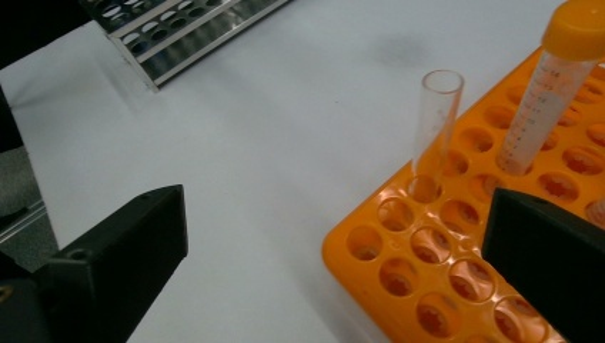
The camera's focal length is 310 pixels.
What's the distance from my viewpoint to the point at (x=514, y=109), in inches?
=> ~7.2 in.
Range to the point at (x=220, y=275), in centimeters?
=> ~21.4 cm.
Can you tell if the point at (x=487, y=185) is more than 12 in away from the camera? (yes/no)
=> No.
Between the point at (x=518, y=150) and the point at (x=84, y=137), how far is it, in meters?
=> ~0.376 m.
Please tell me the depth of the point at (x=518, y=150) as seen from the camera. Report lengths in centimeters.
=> ~14.9 cm.
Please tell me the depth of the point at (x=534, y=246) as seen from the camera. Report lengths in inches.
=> ~2.9 in.
